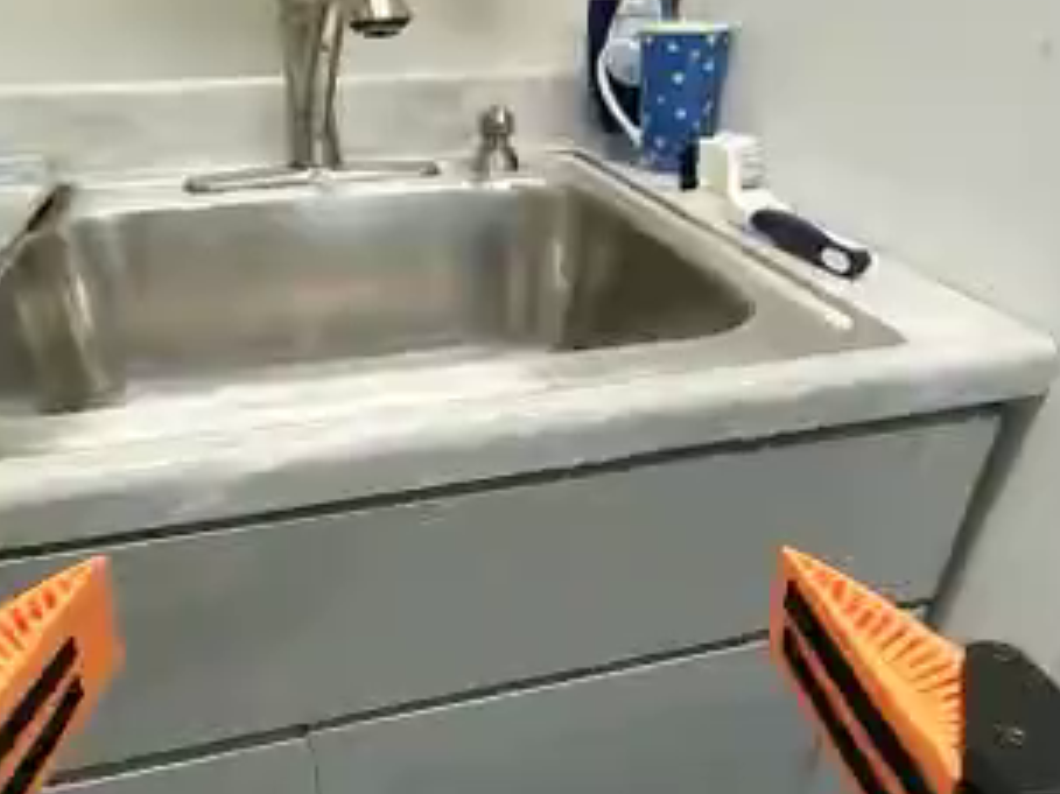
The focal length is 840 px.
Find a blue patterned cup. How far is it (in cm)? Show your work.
Position in the image: (680, 57)
Opposite edges: (678, 169), (688, 23)
Size in pixels = √((688 − 678)² + (169 − 23)²) = 146 px
Actual size ≈ 14.0 cm
Distance from the camera = focal length × actual size / size in pixels = 840 × 14.0 / 146 = 80.5 cm
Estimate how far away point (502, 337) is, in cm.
91.5
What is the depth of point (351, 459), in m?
0.431
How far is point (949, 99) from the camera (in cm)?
58.6
